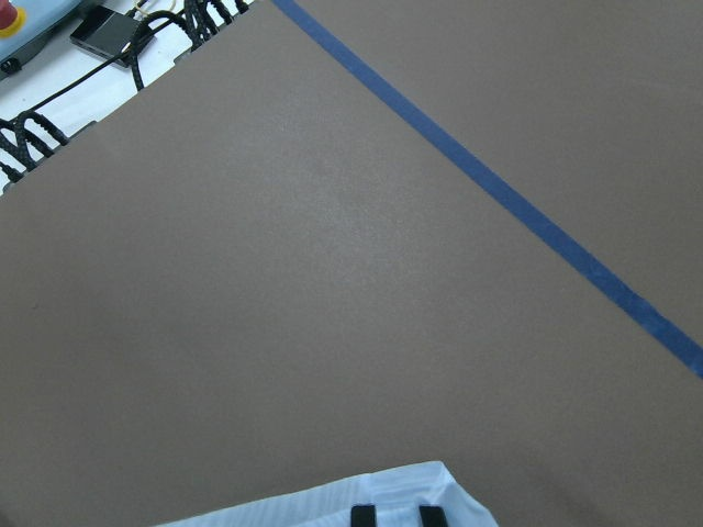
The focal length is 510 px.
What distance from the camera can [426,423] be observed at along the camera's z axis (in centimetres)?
21.1

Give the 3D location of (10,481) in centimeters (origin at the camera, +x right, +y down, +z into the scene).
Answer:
(-15.6, 10.0, 23.0)

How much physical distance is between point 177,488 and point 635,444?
0.187m

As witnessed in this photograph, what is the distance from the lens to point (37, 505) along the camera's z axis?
22.4 cm

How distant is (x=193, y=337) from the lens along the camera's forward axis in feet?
0.797

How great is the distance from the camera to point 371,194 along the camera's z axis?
256 mm

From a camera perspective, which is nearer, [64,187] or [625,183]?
[625,183]

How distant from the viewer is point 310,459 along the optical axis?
0.213 metres

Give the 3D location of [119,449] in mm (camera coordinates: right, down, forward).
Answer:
(-105, 84, 228)

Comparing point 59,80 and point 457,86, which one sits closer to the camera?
point 457,86

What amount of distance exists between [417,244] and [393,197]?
0.029m

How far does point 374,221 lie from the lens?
0.822ft

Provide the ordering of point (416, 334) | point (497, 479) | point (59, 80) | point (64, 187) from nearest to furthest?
point (497, 479)
point (416, 334)
point (64, 187)
point (59, 80)

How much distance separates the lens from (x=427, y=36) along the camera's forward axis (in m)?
0.289

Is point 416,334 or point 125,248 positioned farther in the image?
point 125,248

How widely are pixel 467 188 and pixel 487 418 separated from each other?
0.108 metres

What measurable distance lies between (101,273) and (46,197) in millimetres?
67

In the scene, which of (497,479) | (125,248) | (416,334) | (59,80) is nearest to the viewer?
(497,479)

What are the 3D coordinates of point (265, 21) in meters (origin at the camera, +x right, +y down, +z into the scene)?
(-0.054, -0.149, 0.315)

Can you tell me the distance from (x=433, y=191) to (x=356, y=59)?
98mm

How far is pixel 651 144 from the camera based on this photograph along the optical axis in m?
0.241

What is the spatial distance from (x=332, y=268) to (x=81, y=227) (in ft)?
0.474

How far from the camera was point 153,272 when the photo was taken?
260mm
